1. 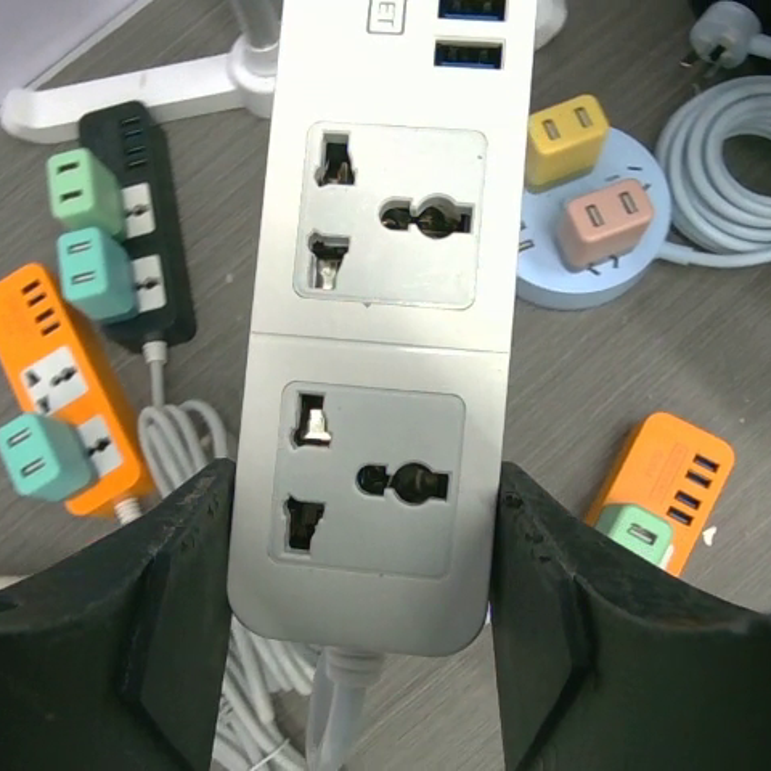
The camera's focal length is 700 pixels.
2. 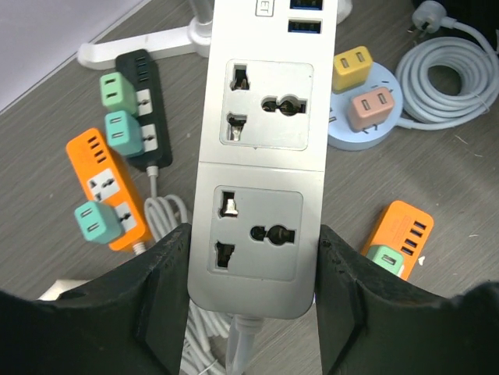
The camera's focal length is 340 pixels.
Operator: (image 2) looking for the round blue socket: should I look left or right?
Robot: right
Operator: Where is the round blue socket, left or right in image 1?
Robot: right
